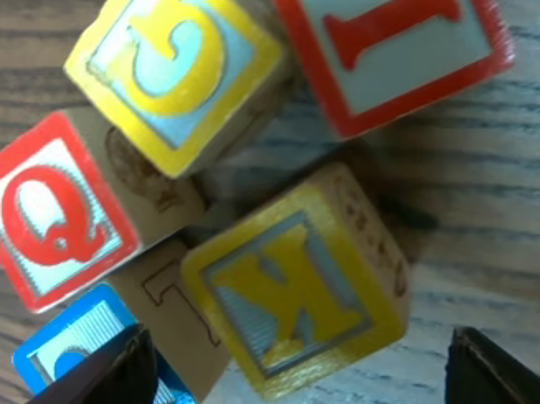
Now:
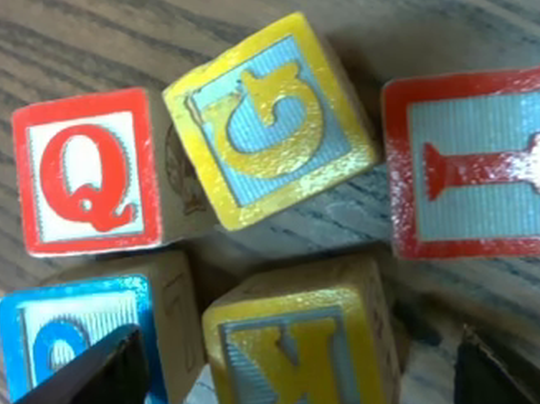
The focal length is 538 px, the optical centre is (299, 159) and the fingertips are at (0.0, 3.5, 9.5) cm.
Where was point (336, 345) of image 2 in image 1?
[313, 249]
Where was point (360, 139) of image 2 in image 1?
[264, 37]
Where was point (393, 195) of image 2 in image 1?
[311, 80]
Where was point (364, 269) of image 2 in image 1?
[327, 171]
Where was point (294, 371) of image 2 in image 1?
[285, 290]
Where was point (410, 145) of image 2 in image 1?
[310, 24]
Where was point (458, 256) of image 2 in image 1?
[398, 116]
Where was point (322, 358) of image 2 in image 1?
[306, 266]
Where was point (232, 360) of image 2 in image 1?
[224, 301]
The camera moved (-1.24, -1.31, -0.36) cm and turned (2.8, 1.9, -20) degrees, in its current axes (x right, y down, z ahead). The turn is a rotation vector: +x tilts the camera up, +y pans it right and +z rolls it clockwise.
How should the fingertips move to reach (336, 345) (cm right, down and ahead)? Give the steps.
In image 1: (313, 249)
Lens distortion: small
Without the rotation = (313, 249) rotated by (-2.8, -1.9, 20) degrees = (259, 272)
Parallax in x = 259 − 336 = -77 px
Pixels from centre = 259 − 299 = -40 px
Depth = (focal length × move right − pixels from centre × move ahead) / parallax = (538 × (-1.24) − (-40) × (-0.36)) / (-77) = (-667.12 − 14.4) / (-77) = -681.52 / (-77) = 8.9 cm
Right of the camera = (x − centre x) × depth / focal length = (336 − 299) × 8.9 / 538 = 0.6 cm
Down from the camera = (y − centre y) × depth / focal length = (345 − 159) × 8.9 / 538 = 3.1 cm
Offset = (right, down, depth) − fingertips = (0.6, 3.1, 8.9) − (0.0, 3.5, 9.5) = (0.6, -0.4, -0.6) cm
Between the fingers? yes
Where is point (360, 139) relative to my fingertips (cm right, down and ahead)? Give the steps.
In image 1: (264, 37)
Lens distortion: small
Without the rotation = (264, 37) rotated by (-2.8, -1.9, 20) degrees = (286, 56)
Parallax in y = 56 − 139 = -83 px
Pixels from centre = 56 − 159 = -103 px
Depth = (focal length × move down − pixels from centre × move ahead) / parallax = (538 × (-1.31) − (-103) × (-0.36)) / (-83) = (-704.78 − 37.08) / (-83) = -741.86 / (-83) = 8.9 cm
Right of the camera = (x − centre x) × depth / focal length = (360 − 299) × 8.9 / 538 = 1.0 cm
Down from the camera = (y − centre y) × depth / focal length = (139 − 159) × 8.9 / 538 = -0.3 cm
Offset = (right, down, depth) − fingertips = (1.0, -0.3, 8.9) − (0.0, 3.5, 9.5) = (1.0, -3.8, -0.6) cm
Between the fingers? no
